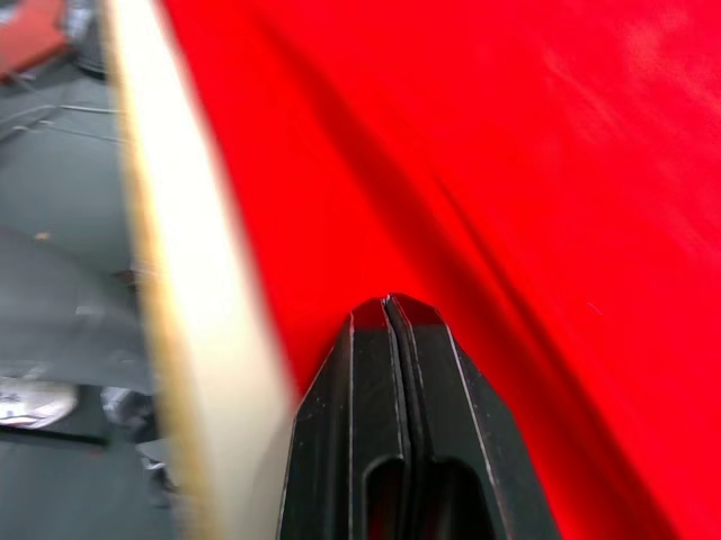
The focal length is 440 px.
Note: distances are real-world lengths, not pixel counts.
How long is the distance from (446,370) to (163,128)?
0.357 feet

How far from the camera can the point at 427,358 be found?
6.8 cm

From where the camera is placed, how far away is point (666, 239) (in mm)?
110

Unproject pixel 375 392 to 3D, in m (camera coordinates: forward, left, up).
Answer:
(0.063, -0.002, -0.018)

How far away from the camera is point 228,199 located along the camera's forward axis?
116mm

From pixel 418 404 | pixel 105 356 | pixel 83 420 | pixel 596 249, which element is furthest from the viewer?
pixel 83 420

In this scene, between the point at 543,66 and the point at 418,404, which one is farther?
the point at 543,66

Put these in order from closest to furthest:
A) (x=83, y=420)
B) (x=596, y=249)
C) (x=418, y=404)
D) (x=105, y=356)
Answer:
(x=418, y=404), (x=596, y=249), (x=105, y=356), (x=83, y=420)

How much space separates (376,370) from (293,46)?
0.116 metres

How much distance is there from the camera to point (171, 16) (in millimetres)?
157

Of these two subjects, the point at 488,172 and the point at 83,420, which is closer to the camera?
the point at 488,172

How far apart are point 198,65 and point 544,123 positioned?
11.0 centimetres

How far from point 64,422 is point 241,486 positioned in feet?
3.092

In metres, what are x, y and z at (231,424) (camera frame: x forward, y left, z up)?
(0.087, 0.026, -0.031)

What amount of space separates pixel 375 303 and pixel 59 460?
95.7cm

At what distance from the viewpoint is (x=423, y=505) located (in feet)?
0.191

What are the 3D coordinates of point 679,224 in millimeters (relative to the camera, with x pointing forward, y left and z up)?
(113, -82, 11)

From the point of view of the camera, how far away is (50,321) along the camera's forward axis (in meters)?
0.275

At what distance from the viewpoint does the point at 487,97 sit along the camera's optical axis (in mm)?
129

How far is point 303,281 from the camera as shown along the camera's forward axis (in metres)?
0.104

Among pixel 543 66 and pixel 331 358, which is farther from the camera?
pixel 543 66

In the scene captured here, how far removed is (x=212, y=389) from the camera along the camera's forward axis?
0.299ft
